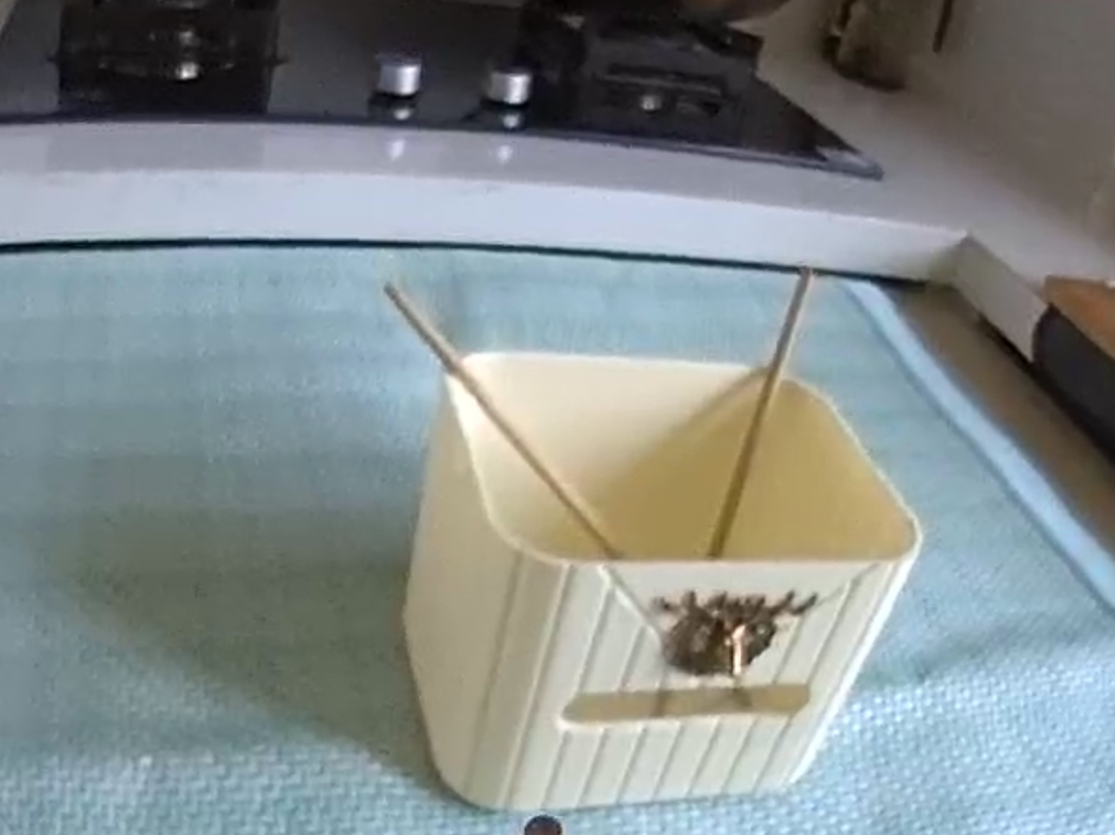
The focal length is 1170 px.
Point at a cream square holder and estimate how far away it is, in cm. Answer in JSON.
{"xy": [659, 585], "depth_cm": 36.8}
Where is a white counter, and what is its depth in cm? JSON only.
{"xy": [241, 172], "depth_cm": 69.6}
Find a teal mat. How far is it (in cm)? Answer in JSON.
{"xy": [15, 773], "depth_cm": 39.8}
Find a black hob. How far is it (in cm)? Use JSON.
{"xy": [392, 68], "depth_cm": 81.5}
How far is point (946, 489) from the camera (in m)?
0.680
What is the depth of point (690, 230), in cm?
81.6
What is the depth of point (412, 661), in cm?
47.5
